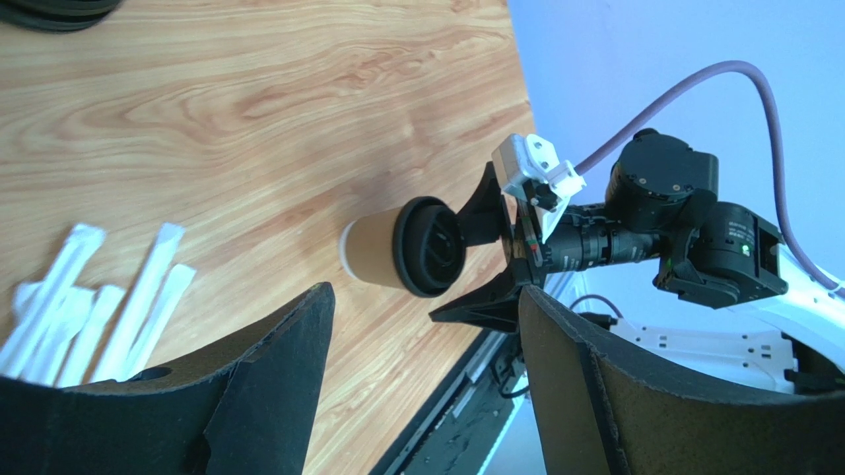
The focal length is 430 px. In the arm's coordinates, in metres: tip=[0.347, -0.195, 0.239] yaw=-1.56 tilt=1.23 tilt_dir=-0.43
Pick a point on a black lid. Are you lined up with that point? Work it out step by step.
Black lid: pixel (430, 248)
Where the gripper would land, going straight down: (175, 296)
Offset right in the image ~ 0.163 m
Offset up in the image ~ 0.044 m
Image right, in the arm's axes = (cos(yaw), sin(yaw)) = (cos(-1.56), sin(-1.56)) = (0.011, -1.000)
Image up, in the arm's axes = (-sin(yaw), cos(yaw)) = (1.000, 0.011)
Move = offset right * image right + offset up * image up = 0.163 * (0.011, -1.000) + 0.044 * (1.000, 0.011) = (0.046, -0.163) m
Goal = tip + move = (0.347, -0.195) + (0.046, -0.163) = (0.393, -0.358) m
Length of the move = sqrt(0.046**2 + (-0.163)**2) = 0.169 m
Lined up (within 0.02 m)? 0.169 >= 0.02, so no
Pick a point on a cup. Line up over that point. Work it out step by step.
Cup: pixel (400, 246)
Where the gripper would land, going straight down: (175, 296)
Offset right in the image ~ 0.136 m
Offset up in the image ~ 0.044 m
Image right, in the arm's axes = (cos(yaw), sin(yaw)) = (cos(-1.56), sin(-1.56)) = (0.011, -1.000)
Image up, in the arm's axes = (-sin(yaw), cos(yaw)) = (1.000, 0.011)
Move = offset right * image right + offset up * image up = 0.136 * (0.011, -1.000) + 0.044 * (1.000, 0.011) = (0.045, -0.136) m
Goal = tip + move = (0.347, -0.195) + (0.045, -0.136) = (0.392, -0.331) m
Length of the move = sqrt(0.045**2 + (-0.136)**2) = 0.143 m
Lined up before the move (within 0.02 m)? 0.143 >= 0.02, so no
